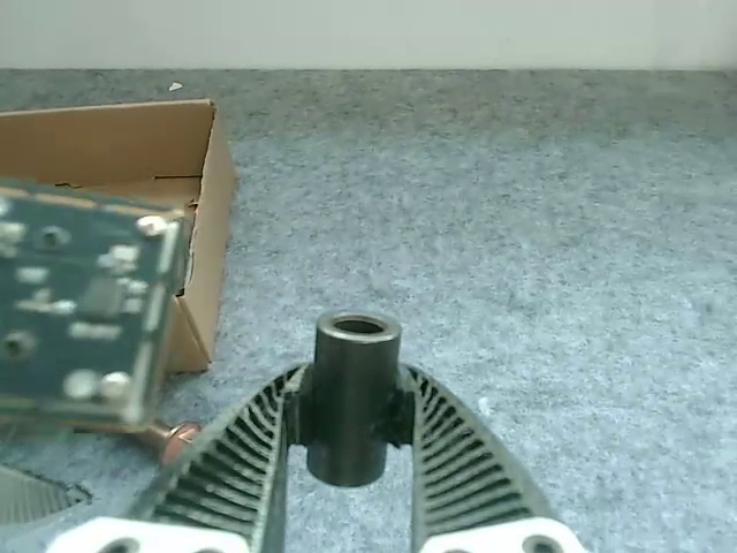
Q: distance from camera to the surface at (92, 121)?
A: about 30.0 cm
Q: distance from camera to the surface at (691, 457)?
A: about 21.1 cm
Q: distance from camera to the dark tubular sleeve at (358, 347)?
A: about 10.3 cm
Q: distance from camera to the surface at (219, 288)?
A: about 26.7 cm
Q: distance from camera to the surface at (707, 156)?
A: about 34.6 cm
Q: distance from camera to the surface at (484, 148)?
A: about 35.6 cm
